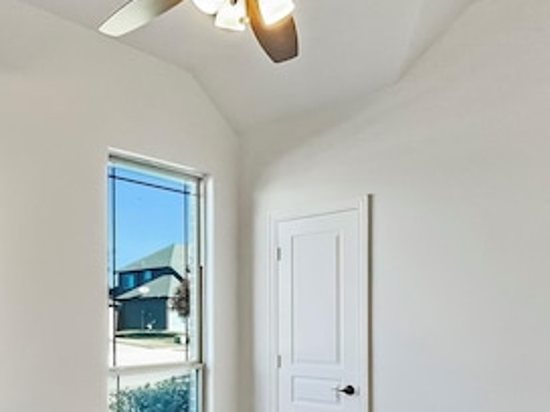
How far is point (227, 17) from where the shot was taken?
2.17 m

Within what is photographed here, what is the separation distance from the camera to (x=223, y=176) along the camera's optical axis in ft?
14.4

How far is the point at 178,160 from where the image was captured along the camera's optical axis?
4037 mm

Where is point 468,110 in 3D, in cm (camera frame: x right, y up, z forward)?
(102, 49, 350)

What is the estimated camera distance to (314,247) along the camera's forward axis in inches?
158

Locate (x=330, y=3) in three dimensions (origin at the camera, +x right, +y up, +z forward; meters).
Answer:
(0.27, 1.04, 3.42)

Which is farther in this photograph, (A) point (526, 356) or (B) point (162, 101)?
(B) point (162, 101)

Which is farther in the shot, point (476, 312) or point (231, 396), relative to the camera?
point (231, 396)

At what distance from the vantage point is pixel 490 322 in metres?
3.24

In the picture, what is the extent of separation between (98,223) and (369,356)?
1.83m

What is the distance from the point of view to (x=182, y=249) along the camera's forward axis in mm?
4203

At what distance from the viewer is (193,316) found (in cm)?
419

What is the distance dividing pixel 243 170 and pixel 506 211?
191 centimetres

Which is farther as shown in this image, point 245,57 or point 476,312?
point 245,57

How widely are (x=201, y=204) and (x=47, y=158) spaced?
132 cm

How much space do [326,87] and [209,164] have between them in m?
0.95

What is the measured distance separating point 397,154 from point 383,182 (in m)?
0.18

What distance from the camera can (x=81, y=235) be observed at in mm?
3370

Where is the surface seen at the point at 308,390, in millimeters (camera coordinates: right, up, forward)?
(217, -1247, 3885)

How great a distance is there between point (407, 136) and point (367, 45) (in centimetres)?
56

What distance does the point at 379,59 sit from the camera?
12.1 ft
